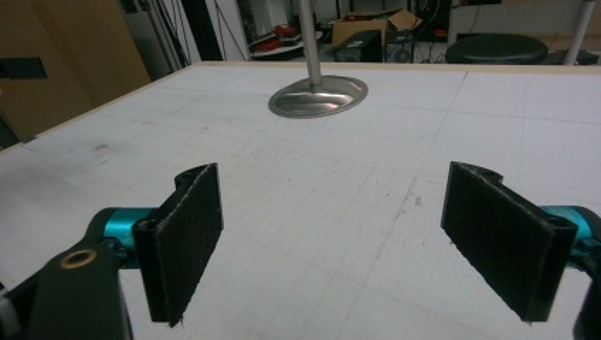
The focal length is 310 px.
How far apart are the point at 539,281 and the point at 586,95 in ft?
1.273

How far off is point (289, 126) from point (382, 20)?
235.4cm

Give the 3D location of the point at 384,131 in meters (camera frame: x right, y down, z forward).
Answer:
(0.094, -0.043, 0.344)

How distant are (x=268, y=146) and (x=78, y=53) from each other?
72.14 inches

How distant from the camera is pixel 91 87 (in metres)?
1.722

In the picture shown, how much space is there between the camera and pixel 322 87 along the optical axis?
0.448m

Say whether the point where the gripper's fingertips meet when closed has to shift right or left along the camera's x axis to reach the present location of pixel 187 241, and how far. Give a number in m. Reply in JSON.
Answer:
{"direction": "left", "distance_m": 0.037}

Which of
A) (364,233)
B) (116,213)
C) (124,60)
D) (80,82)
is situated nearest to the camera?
(116,213)

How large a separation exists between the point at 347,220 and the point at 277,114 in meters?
0.231

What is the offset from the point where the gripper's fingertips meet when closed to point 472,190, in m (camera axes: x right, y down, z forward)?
(0.041, 0.000, -0.024)

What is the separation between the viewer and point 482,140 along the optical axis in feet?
0.976

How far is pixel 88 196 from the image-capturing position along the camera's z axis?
0.340m

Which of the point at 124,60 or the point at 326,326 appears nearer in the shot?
the point at 326,326

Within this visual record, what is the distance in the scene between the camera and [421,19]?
2461 millimetres

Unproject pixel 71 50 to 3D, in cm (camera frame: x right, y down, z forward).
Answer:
(-121.3, -63.3, 162.0)

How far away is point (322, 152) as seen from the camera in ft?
1.080

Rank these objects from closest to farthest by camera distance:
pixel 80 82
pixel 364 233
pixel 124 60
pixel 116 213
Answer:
1. pixel 116 213
2. pixel 364 233
3. pixel 80 82
4. pixel 124 60

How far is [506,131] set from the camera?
12.01 inches

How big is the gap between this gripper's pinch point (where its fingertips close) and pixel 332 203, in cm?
15.2

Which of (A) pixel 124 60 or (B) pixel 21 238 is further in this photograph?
(A) pixel 124 60

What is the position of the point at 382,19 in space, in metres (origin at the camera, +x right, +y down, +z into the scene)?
(0.671, -1.237, 2.520)

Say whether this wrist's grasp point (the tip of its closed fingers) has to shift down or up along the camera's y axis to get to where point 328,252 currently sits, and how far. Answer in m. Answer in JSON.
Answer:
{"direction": "down", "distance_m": 0.053}

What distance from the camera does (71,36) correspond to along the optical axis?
1.614 meters

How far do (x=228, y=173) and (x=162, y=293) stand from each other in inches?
10.46

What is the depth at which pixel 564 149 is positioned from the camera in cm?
26.7

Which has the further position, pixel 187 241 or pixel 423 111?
pixel 423 111

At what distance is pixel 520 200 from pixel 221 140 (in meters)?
0.356
